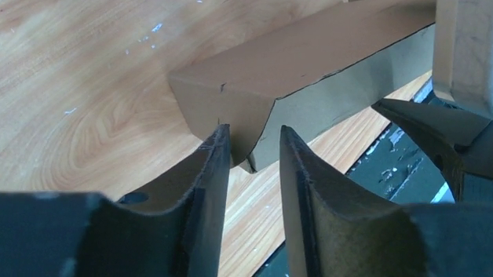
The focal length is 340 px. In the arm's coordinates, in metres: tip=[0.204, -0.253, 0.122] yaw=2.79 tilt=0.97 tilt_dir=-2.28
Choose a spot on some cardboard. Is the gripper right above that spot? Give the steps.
Cardboard: pixel (310, 73)
Going straight down, the gripper lands at: (195, 117)
Gap right in the image ≈ 0.036 m
Gap up in the image ≈ 0.028 m
Image right, in the arm's axes = (cos(yaw), sin(yaw)) = (cos(2.79), sin(2.79)) = (-0.939, 0.344)
Image up, in the arm's axes = (-sin(yaw), cos(yaw)) = (-0.344, -0.939)
Move = gap right × image right + gap up × image up = 0.036 × (-0.939, 0.344) + 0.028 × (-0.344, -0.939) = (-0.043, -0.014) m
Target = tip + move = (0.204, -0.253) + (-0.043, -0.014) = (0.161, -0.267) m
Length of the move = √((-0.043)² + (-0.014)²) = 0.045 m
Lined up (within 0.02 m)? 0.045 ≥ 0.02, so no
